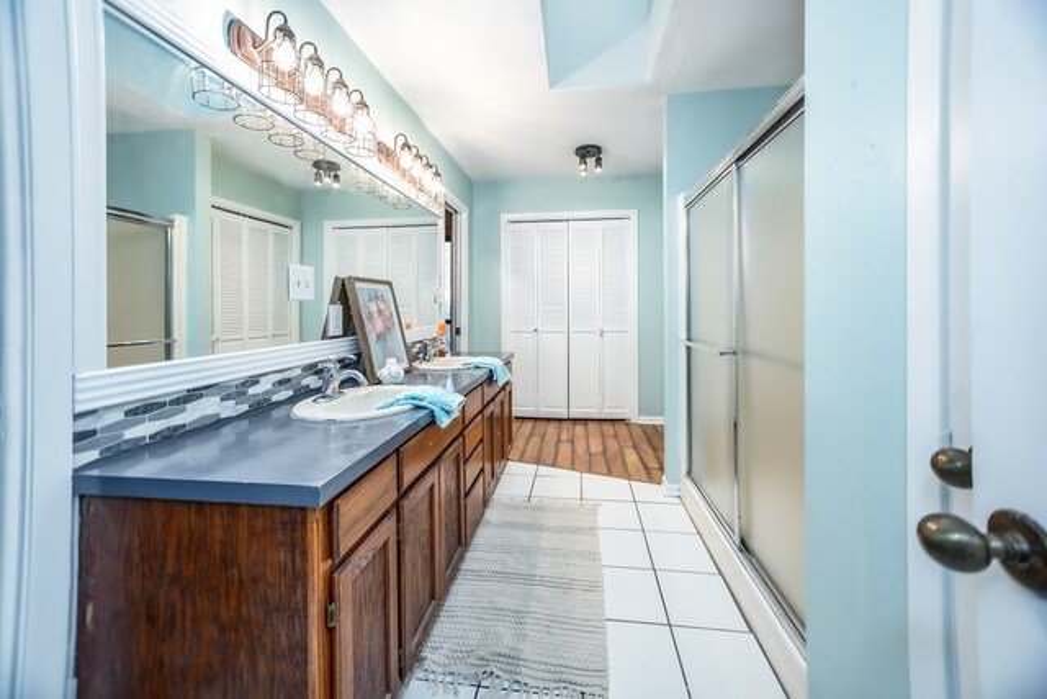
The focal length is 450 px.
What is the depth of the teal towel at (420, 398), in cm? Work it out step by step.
Edges: (376, 408), (464, 399)
Physical size: about 26.7 cm
Apparent size = sqrt((464 - 376)^2 + (408 - 399)^2) = 88 px
Distance = focal length * physical size / apparent size = 450 * 26.7 / 88 = 136.5 cm
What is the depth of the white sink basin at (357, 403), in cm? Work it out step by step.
Edges: (291, 408), (402, 394)
Physical size: about 36.7 cm
Apparent size = sqrt((402 - 291)^2 + (408 - 394)^2) = 112 px
Distance = focal length * physical size / apparent size = 450 * 36.7 / 112 = 147.5 cm
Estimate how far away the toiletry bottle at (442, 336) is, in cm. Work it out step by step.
Edges: (441, 320), (441, 357)
Physical size: about 26.3 cm
Apparent size = 357 - 320 = 37 px
Distance = focal length * physical size / apparent size = 450 * 26.3 / 37 = 319.9 cm
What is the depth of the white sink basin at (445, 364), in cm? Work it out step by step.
Edges: (412, 364), (472, 359)
Physical size: about 35.0 cm
Apparent size = sqrt((472 - 412)^2 + (364 - 359)^2) = 60 px
Distance = focal length * physical size / apparent size = 450 * 35.0 / 60 = 262.5 cm
